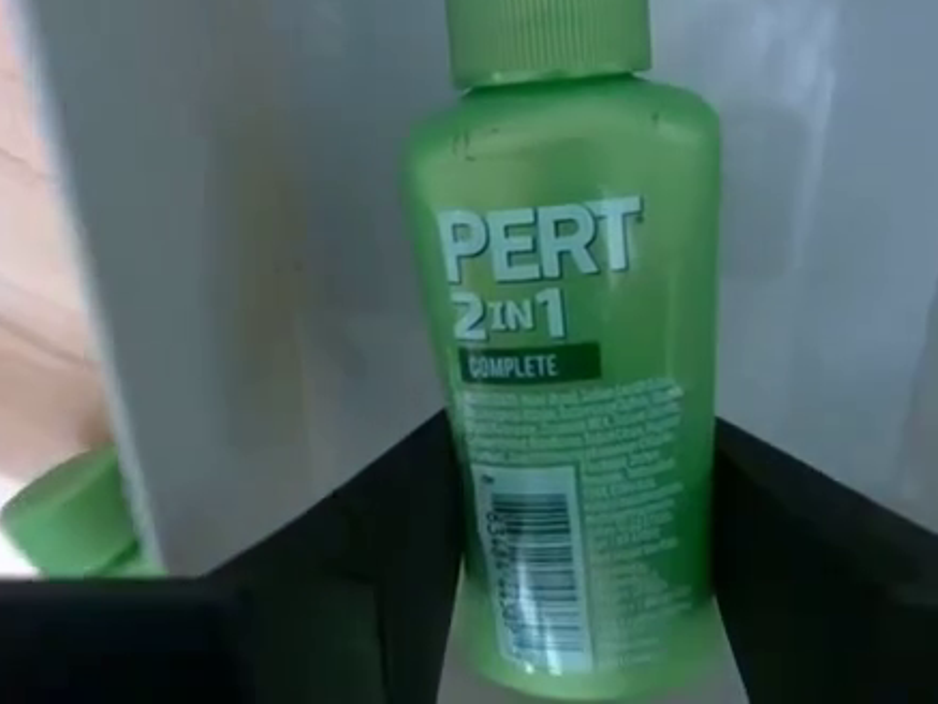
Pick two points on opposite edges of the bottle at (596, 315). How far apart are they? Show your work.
Actual span ~ 3.4 cm
Endpoints: (428, 315), (713, 315)
Apparent span = 713 - 428 = 285 px
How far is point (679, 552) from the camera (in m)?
0.09
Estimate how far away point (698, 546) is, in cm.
8.9
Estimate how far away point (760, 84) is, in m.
0.12
